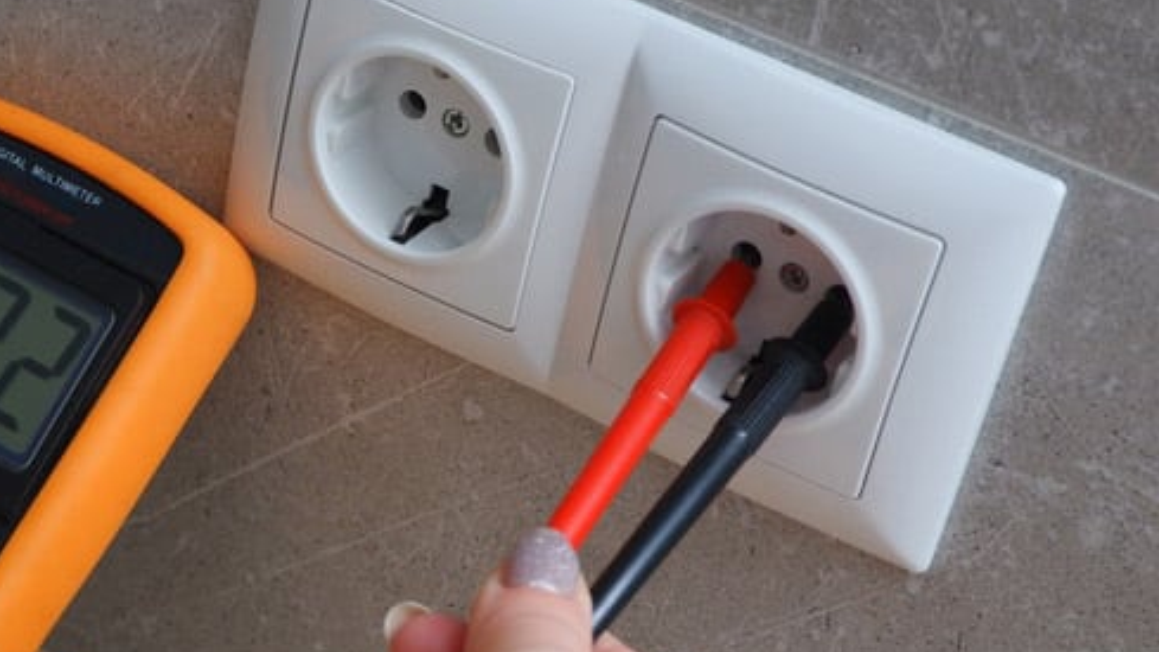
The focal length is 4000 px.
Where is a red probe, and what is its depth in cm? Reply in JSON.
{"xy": [657, 392], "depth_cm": 67.4}
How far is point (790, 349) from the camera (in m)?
0.677
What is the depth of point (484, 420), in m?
0.738
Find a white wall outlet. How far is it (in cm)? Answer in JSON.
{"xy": [624, 202], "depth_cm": 69.1}
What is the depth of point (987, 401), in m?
0.668
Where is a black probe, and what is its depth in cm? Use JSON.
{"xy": [728, 446], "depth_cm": 66.6}
